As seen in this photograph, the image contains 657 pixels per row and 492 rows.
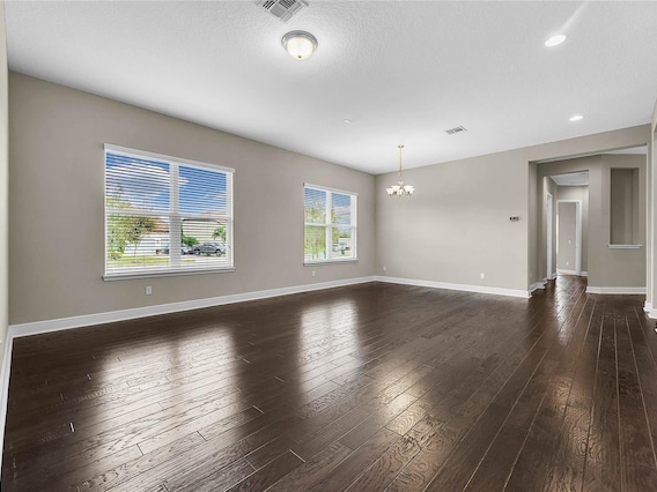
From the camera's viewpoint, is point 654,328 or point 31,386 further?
point 654,328

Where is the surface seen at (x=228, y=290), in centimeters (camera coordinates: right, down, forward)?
(-175, 78, 547)

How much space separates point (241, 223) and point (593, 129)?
20.7 ft

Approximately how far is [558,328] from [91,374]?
5.13 metres

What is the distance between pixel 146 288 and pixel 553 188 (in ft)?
34.6

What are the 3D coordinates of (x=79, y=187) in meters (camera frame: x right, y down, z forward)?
(-3.18, -0.74, 3.99)

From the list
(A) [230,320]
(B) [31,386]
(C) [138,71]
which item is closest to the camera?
(B) [31,386]

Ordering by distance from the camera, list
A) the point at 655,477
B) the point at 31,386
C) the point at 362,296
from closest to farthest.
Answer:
the point at 655,477, the point at 31,386, the point at 362,296

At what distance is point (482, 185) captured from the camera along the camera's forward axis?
6.74 metres

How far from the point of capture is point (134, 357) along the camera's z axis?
3.02 metres

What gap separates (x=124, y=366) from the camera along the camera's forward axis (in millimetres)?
2804

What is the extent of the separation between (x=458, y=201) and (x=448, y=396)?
224 inches

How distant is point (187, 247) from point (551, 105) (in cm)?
576

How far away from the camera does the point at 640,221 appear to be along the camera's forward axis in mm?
6805

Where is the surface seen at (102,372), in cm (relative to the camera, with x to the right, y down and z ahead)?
(-194, 109, 269)

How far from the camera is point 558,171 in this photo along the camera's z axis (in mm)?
7244

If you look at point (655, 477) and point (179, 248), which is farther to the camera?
point (179, 248)

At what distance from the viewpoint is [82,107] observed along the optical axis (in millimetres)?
4019

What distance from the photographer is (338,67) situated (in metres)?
3.37

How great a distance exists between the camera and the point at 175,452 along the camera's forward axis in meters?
1.68

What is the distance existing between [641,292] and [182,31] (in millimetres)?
9147

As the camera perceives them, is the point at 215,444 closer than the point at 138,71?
Yes

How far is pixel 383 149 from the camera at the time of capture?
6.36 m
